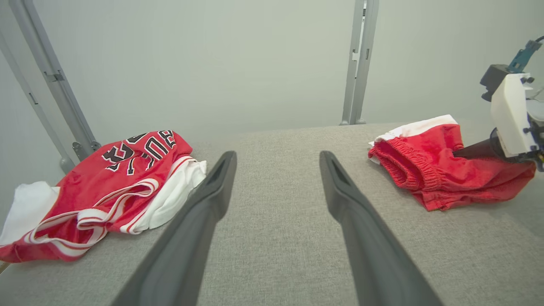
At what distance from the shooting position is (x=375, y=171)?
1.036 ft

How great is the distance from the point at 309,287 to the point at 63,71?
95.0cm

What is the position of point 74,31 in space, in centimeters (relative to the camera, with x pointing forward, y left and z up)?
(60.4, 61.1, 35.5)

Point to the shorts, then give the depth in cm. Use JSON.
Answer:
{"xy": [429, 170], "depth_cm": 24.8}

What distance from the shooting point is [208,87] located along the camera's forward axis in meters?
0.73

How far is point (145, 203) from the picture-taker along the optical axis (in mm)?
271

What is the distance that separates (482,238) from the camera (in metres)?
0.21

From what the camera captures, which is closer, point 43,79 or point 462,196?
point 462,196

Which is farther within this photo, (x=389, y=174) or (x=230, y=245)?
(x=389, y=174)

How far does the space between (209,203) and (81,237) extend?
0.27 metres

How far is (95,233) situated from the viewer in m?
0.24

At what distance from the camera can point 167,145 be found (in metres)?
0.35

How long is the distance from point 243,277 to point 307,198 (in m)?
0.12

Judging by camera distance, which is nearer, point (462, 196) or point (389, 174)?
point (462, 196)

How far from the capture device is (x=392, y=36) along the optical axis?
0.69 m

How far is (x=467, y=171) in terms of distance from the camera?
0.777 ft

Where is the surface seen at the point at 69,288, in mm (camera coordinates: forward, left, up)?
(196, 206, -146)

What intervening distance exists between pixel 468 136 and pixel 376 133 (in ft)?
0.59
